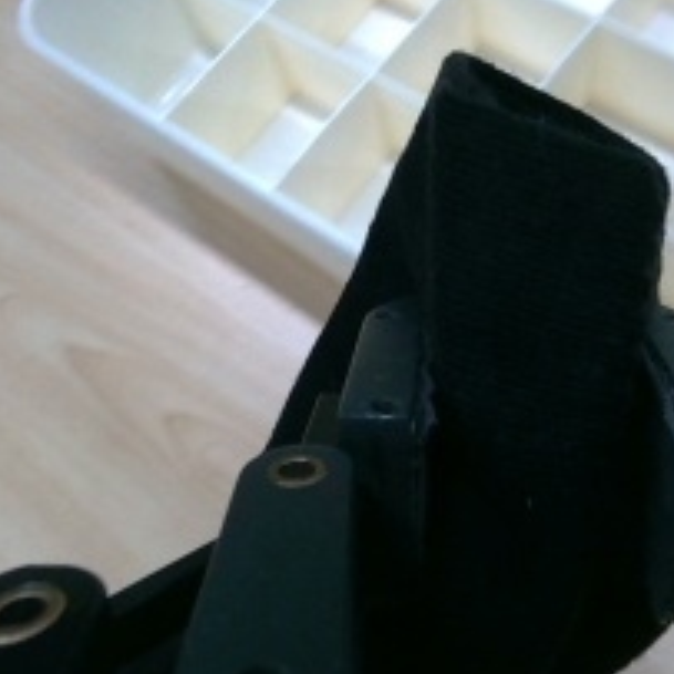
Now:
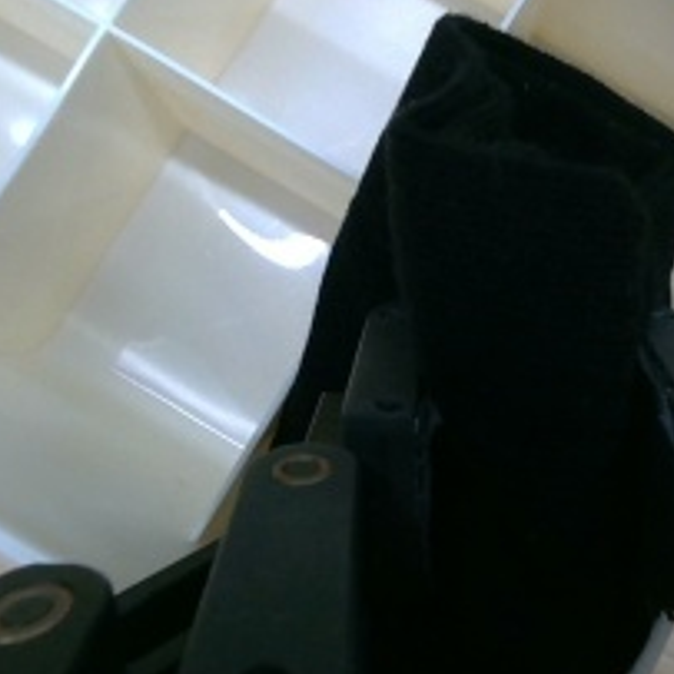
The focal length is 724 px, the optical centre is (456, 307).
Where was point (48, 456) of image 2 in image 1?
hidden
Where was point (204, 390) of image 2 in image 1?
hidden
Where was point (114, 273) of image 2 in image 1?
hidden
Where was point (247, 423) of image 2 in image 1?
hidden
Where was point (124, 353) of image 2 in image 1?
hidden
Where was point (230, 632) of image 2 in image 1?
on the gripper
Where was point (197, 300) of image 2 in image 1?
hidden
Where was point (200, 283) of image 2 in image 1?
hidden
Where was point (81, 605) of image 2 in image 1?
on the gripper
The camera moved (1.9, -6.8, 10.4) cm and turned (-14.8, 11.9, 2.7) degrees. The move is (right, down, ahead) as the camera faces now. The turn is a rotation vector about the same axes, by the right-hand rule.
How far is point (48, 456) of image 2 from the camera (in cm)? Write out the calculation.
Same point in image 1: hidden, so can't triangulate
Depth by eye ≈ 11.3 cm
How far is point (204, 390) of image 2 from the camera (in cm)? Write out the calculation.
Same point in image 1: hidden, so can't triangulate
Depth by eye ≈ 16.1 cm
